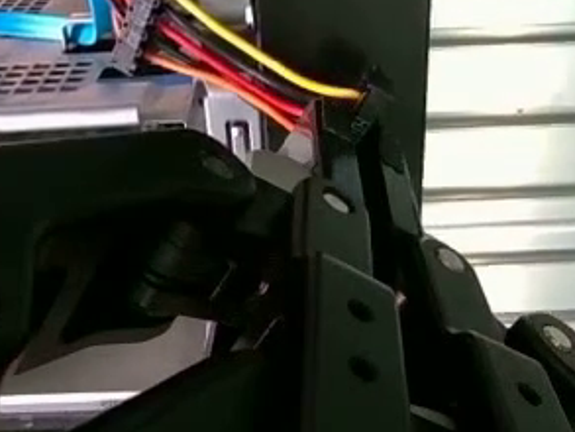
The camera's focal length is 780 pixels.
Input: Find the depth of the spot at (x=348, y=61). I need it in centimetres. Leave out the unit.
Output: 17.0
Input: If you measured straight from the spot at (x=470, y=297) to the spot at (x=336, y=55) with a ruler, what would you get? I need it in centimetres. Leave out the unit.
Output: 7.0
Input: Depth to the spot at (x=104, y=144), please. I need it in centimetres. Leave out the unit.
Output: 10.6
Input: Say which is more distant from the camera: the spot at (x=24, y=61) or the spot at (x=69, y=254).
Output: spot at (x=24, y=61)
Input: the spot at (x=566, y=332) vs the spot at (x=336, y=55), which is further away
Output: spot at (x=336, y=55)
Input: Say whether the spot at (x=470, y=297) is located less than 20 cm from the camera that shot this.
Output: yep
